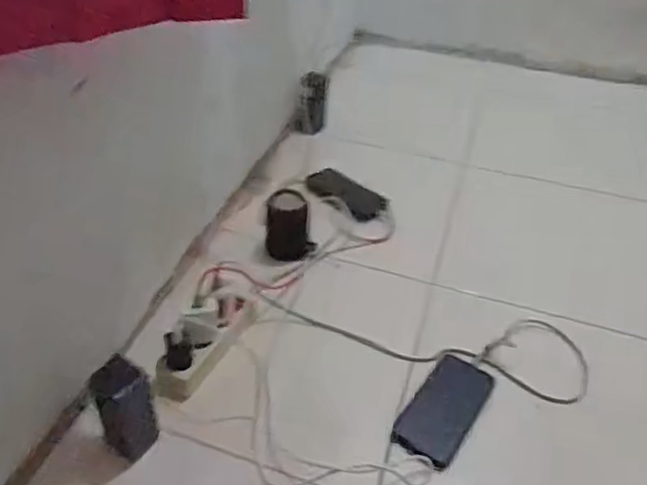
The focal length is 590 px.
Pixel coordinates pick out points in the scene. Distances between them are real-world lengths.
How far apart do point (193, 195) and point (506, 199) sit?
60.7cm

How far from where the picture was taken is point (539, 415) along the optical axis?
79.6 cm

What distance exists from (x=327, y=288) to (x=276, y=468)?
316mm

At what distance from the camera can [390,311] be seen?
94.4 cm

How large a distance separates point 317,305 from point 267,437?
0.24 meters

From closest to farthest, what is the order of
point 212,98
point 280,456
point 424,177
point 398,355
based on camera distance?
point 280,456 < point 398,355 < point 212,98 < point 424,177

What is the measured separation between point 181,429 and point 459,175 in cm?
78.3

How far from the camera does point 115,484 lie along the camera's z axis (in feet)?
2.19

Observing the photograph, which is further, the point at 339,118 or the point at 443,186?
the point at 339,118

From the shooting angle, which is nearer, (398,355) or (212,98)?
(398,355)

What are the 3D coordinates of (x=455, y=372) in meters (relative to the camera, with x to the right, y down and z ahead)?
(0.179, 0.178, 0.828)

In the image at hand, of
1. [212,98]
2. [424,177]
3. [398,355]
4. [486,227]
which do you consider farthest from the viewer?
[424,177]

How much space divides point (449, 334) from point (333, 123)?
0.60 m

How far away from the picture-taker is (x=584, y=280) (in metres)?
0.99

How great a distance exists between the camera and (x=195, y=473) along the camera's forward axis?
0.69 meters

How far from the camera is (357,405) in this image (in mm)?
786

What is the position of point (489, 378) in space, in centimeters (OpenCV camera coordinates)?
(22.6, 18.5, 82.9)

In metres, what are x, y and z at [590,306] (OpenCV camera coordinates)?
(0.419, 0.099, 0.961)

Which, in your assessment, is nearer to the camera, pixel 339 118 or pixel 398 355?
pixel 398 355

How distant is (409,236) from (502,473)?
439mm

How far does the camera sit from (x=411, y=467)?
2.395 feet

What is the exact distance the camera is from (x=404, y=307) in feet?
3.13

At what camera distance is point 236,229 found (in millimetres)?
1048
